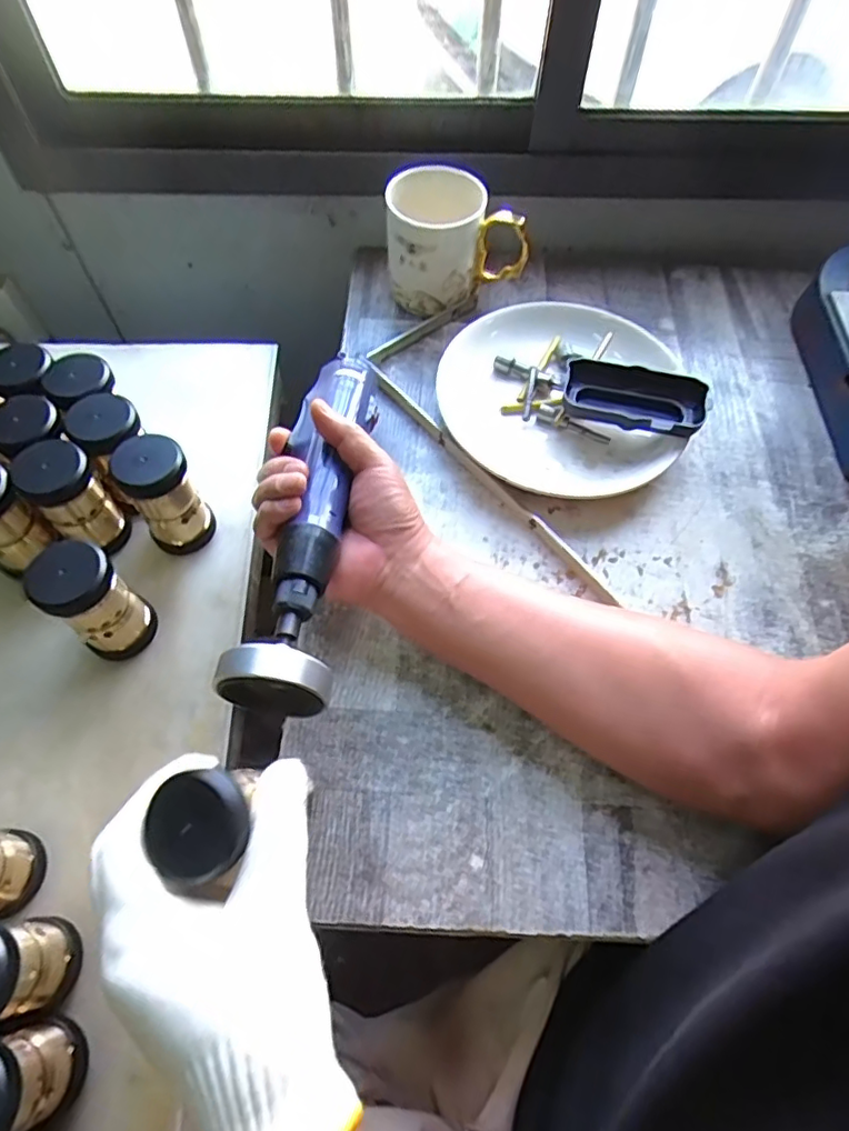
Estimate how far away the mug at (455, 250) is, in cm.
56.1
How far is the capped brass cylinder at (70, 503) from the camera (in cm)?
41.8
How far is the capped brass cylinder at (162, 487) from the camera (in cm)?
42.7
